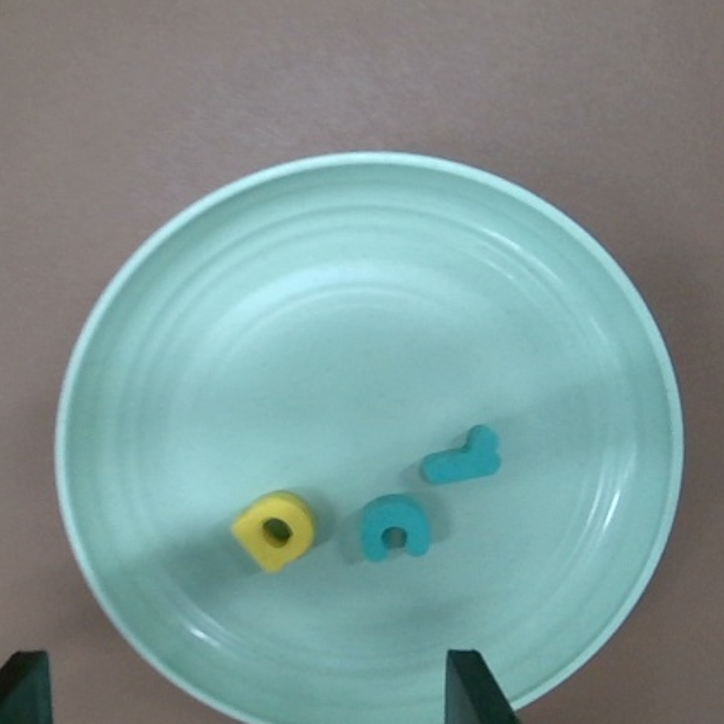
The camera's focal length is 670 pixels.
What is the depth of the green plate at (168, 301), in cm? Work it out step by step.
Actual span ≈ 19.5 cm
Edges: (75, 551), (663, 343)
Span in pixels = sqrt((663 - 75)^2 + (551 - 343)^2) = 624 px
Depth = focal length * actual span / span in pixels = 670 * 19.5 / 624 = 20.9 cm
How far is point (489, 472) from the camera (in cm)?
22.5
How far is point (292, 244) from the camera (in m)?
0.21
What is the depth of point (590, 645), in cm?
22.0
